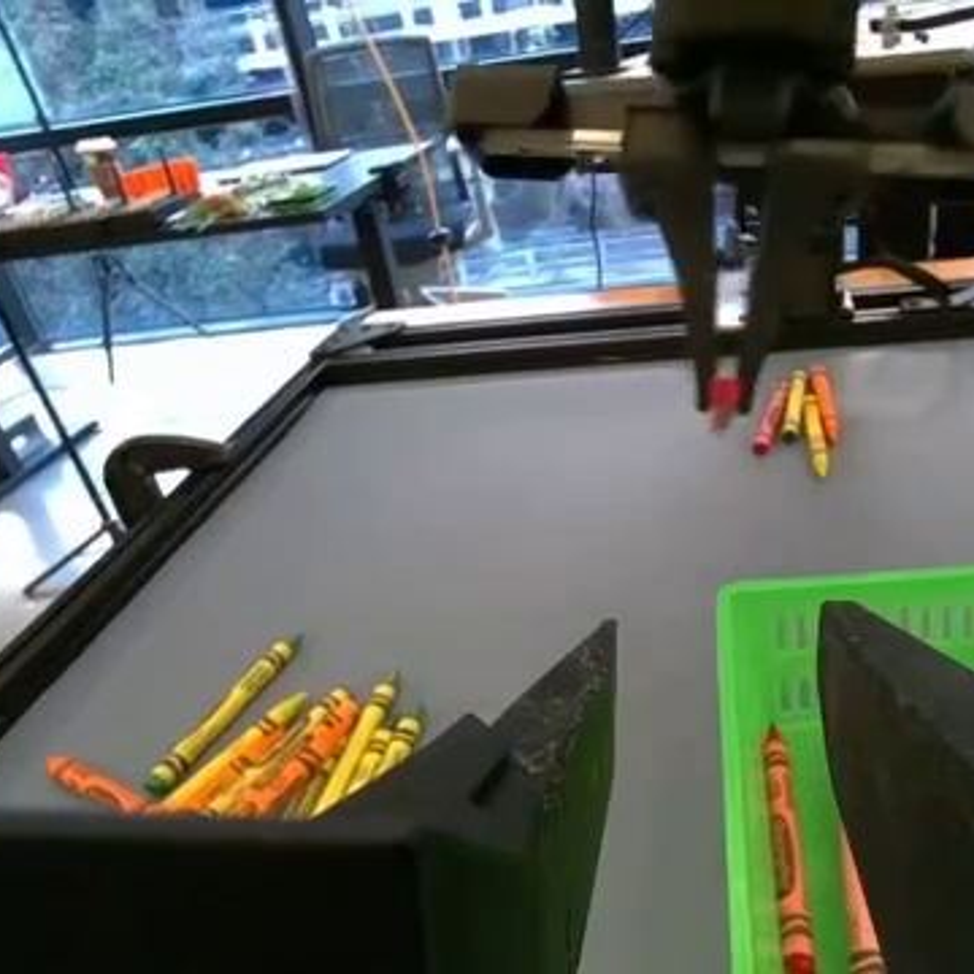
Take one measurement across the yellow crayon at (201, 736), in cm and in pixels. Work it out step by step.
Actual size ≈ 8.6 cm
Edge pixels: (150, 792), (293, 636)
Apparent size = √((293 − 150)² + (792 − 636)²) = 212 px
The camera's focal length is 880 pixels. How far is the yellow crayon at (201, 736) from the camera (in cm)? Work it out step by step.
Depth = focal length × actual size / apparent size = 880 × 8.6 / 212 = 35.7 cm
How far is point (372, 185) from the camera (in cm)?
205.4
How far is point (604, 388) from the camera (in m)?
0.60
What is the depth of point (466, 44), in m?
3.03
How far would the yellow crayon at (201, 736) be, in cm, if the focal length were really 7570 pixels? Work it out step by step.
Depth = focal length × actual size / apparent size = 7570 × 8.6 / 212 = 307.1 cm
